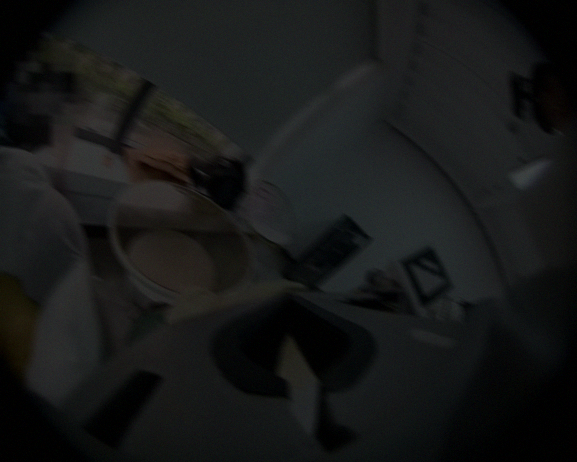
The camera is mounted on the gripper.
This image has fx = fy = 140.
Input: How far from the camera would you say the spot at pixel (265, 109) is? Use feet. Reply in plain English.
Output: From the lens, the spot at pixel (265, 109) is about 2.5 feet away.
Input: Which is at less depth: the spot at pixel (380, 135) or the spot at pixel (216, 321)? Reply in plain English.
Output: Of the spot at pixel (380, 135) and the spot at pixel (216, 321), the shallower in depth is the spot at pixel (216, 321).
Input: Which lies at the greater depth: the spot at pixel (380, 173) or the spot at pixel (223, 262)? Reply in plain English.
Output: Comparing how far the spot at pixel (380, 173) and the spot at pixel (223, 262) are from the camera, the farther is the spot at pixel (380, 173).
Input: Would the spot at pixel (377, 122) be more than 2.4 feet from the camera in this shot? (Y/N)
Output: Y
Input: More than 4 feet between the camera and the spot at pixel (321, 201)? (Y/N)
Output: Y
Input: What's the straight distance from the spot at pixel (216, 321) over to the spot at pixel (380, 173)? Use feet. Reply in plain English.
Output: Between the spot at pixel (216, 321) and the spot at pixel (380, 173), the distance is 7.6 feet.
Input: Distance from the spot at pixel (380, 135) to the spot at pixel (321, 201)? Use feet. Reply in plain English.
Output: The segment joining the spot at pixel (321, 201) and the spot at pixel (380, 135) has a length of 4.9 feet.
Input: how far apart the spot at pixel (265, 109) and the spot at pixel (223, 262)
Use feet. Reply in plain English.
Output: The 3D distance between the spot at pixel (265, 109) and the spot at pixel (223, 262) comes to 3.4 feet.
